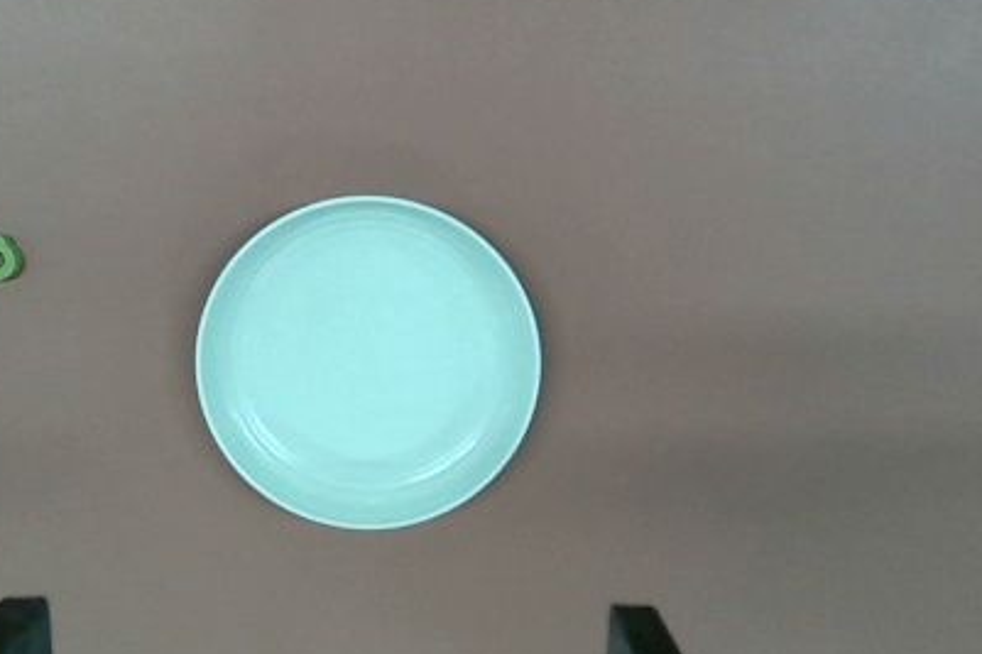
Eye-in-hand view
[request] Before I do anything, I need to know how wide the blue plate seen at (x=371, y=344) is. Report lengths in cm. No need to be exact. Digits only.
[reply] 20
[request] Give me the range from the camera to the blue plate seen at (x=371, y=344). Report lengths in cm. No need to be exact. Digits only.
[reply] 57
